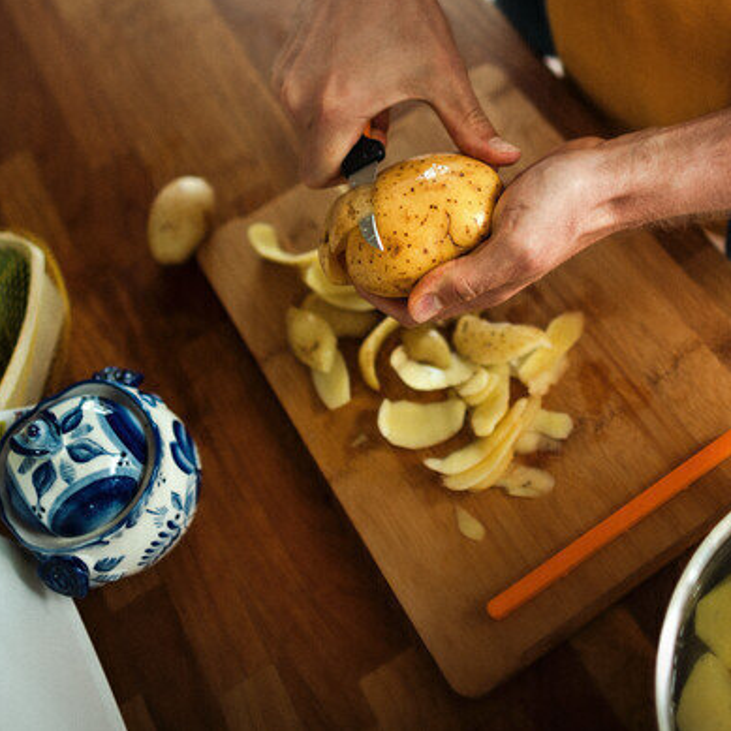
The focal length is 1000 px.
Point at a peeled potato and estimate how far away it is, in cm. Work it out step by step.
Pixel: (412, 220)
Edge pixels: (329, 269), (495, 173)
Size in the image = sqrt((495 - 329)^2 + (269 - 173)^2) = 192 px
True size: about 11.1 cm
Distance = focal length * true size / size in the image = 1000 * 11.1 / 192 = 57.8 cm
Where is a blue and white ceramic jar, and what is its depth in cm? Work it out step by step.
Pixel: (96, 482)
Edge pixels: (47, 585), (141, 376)
Size in the image = sqrt((141 - 47)^2 + (585 - 376)^2) = 229 px
True size: about 11.8 cm
Distance = focal length * true size / size in the image = 1000 * 11.8 / 229 = 51.5 cm
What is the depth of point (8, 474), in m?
0.510
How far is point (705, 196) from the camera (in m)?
0.558
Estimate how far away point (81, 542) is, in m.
0.492
